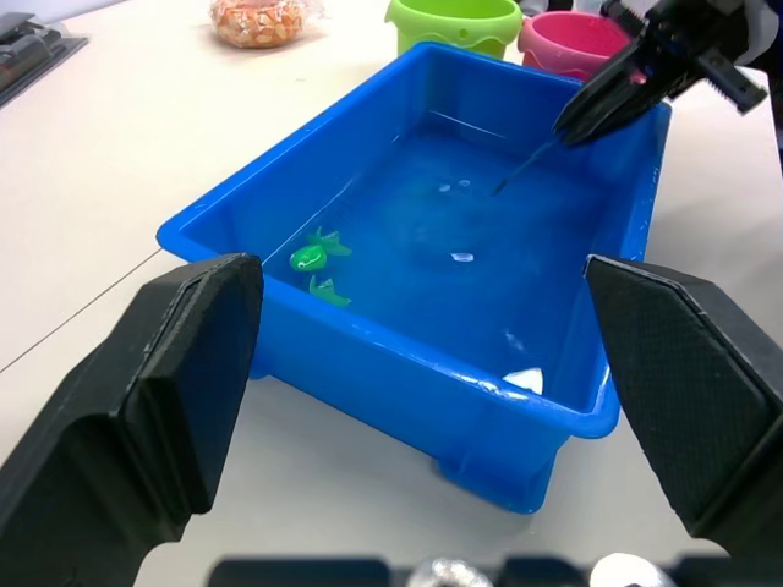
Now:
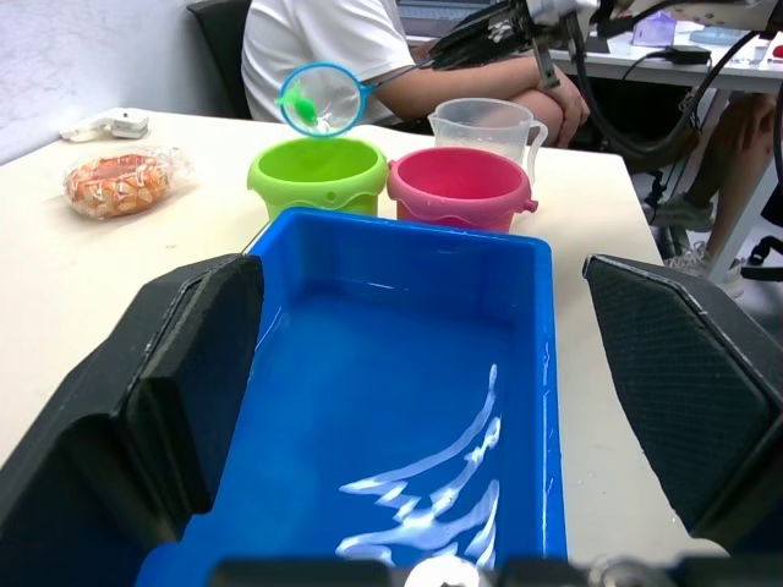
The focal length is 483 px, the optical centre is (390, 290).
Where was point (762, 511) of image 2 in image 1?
on the gripper
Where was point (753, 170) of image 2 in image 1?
out of view
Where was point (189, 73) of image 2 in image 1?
out of view
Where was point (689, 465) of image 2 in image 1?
on the gripper
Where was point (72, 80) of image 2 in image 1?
out of view
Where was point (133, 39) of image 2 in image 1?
out of view
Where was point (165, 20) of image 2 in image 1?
out of view
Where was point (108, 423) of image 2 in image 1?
on the gripper
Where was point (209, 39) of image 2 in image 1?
out of view
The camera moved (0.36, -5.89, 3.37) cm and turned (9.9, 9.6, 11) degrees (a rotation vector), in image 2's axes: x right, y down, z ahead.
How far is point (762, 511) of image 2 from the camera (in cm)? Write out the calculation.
Same point in image 1: it moves with the camera, so can't triangulate
Depth by eye ≈ 5.8 cm
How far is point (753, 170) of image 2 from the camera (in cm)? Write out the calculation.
Same point in image 1: out of view, so can't triangulate
Depth by eye ≈ 130.0 cm
